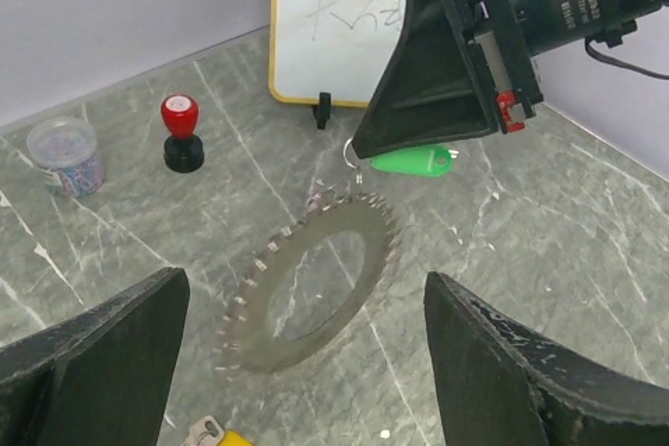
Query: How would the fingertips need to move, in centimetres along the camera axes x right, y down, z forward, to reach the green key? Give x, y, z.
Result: (5.2, -5.0, 15.7)
